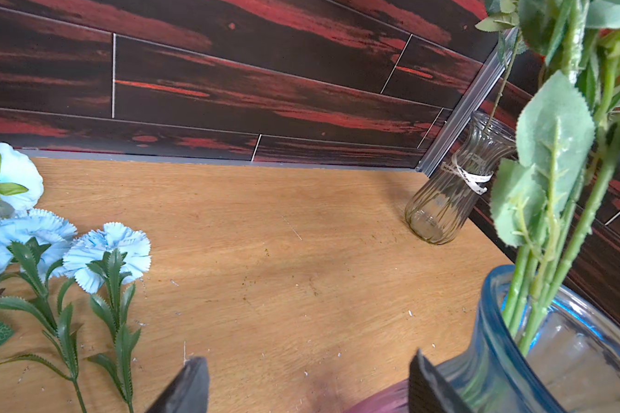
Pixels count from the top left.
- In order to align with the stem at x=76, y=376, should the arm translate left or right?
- Left, judging by the image.
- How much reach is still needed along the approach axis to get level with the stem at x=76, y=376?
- I'd say 89 millimetres.
